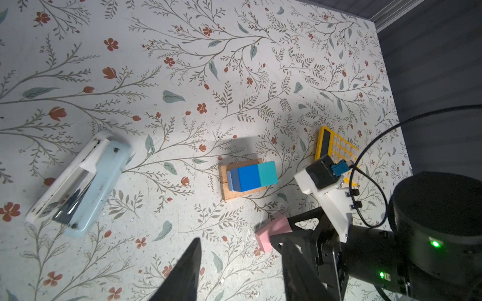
(1) Would turning the camera left reduce the error in centring the stapler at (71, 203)?
A. no B. yes
Solution: B. yes
(2) Which way in the image would the yellow calculator need to slide to cover the stapler, right or left?
A. left B. right
Solution: A. left
(3) Suppose you tipped the photo onto its side so its top edge faced right. Which of the stapler or the yellow calculator would sit nearer the right edge?
A. the stapler B. the yellow calculator
Solution: B. the yellow calculator
(4) Would a hand coming straight in from the right edge of the frame pass the yellow calculator's horizontal position before reaching the dark blue block at (250, 181)'s?
A. yes B. no
Solution: A. yes
(5) When a scanner sweeps this picture from top to bottom, does it reach the stapler earlier than the yellow calculator?
A. no B. yes
Solution: A. no
(6) In a camera frame with z pointing forward, is the z-offset from the yellow calculator to the stapler negative or positive?
A. positive B. negative
Solution: B. negative
